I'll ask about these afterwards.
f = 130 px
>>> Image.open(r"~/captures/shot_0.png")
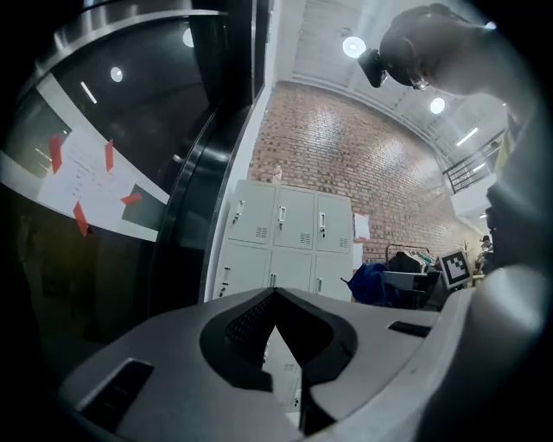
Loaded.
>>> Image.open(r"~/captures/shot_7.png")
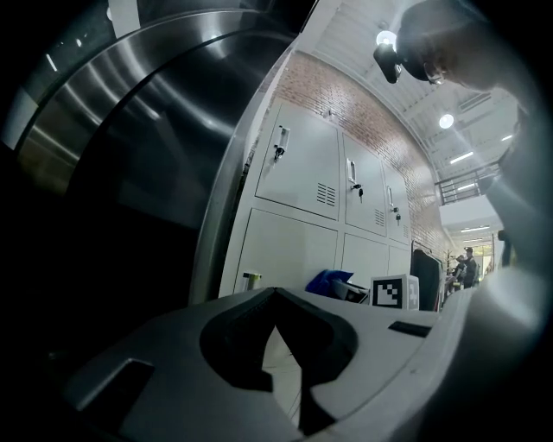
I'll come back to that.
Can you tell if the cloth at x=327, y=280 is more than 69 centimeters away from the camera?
no
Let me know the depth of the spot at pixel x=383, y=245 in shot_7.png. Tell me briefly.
Around 43.3 centimeters.
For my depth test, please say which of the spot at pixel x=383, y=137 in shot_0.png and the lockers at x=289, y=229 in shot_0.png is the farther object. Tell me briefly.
The spot at pixel x=383, y=137 in shot_0.png, I'd say.
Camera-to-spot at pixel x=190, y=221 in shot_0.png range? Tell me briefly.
Maybe 62.0 centimeters.
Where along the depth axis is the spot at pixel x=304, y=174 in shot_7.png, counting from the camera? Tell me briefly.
Looks like 36.6 centimeters.
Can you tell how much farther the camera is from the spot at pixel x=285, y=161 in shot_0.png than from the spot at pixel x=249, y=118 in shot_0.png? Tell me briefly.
I'd say 55.3 centimeters.
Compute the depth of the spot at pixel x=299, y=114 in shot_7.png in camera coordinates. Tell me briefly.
The depth is 41.5 centimeters.
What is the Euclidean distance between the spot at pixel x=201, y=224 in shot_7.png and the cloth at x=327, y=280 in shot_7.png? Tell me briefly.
Around 31.9 centimeters.
